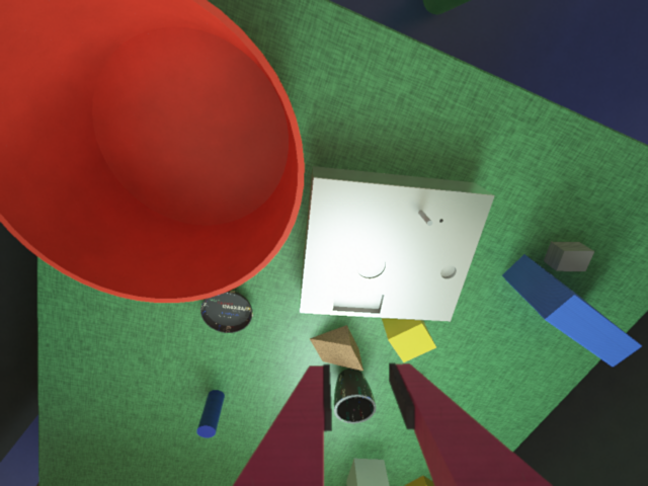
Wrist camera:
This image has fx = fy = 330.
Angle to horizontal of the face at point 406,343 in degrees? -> 0 deg
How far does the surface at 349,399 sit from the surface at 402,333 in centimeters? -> 17.2 cm
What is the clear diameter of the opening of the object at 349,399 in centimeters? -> 5.6 cm
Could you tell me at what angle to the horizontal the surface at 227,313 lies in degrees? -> 0 deg
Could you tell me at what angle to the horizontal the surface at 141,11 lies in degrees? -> 84 deg
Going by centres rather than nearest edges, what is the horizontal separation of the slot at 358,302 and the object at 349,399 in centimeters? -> 18.6 cm
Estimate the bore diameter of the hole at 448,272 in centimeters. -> 1.9 cm
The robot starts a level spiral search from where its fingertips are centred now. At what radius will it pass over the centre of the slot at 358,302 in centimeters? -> 17.9 cm
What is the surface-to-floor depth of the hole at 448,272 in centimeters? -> 0.5 cm
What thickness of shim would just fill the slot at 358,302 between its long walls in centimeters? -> 3.1 cm
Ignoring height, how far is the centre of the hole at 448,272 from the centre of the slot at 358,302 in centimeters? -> 11.6 cm
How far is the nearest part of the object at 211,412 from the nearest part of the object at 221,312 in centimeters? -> 13.3 cm
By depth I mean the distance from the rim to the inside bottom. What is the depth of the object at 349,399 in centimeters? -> 5.7 cm
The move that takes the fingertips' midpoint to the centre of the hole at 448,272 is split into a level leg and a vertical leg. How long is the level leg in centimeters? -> 20.2 cm
